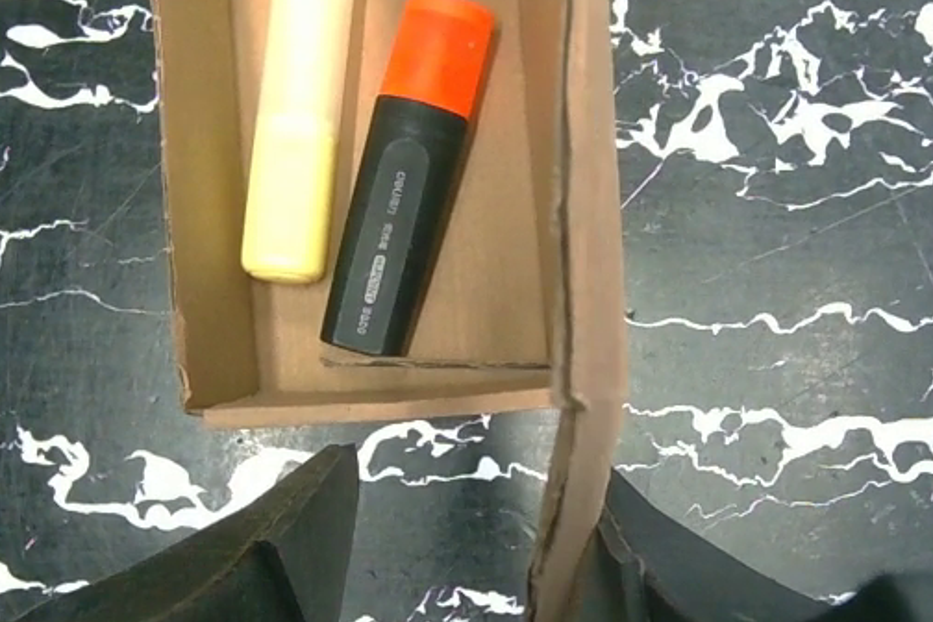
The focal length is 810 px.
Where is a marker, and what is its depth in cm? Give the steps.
Position in the image: (426, 102)
Opposite edges: (362, 162), (455, 186)
Size in pixels = √((455 - 362)² + (186 - 162)²) = 96 px
Actual size ≈ 2.7 cm
Distance from the camera = focal length · actual size / size in pixels = 810 · 2.7 / 96 = 22.8 cm
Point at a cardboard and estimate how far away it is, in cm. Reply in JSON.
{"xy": [519, 341], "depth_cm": 24.3}
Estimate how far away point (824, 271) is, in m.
0.250
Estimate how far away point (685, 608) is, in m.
0.068
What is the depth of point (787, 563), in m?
0.248
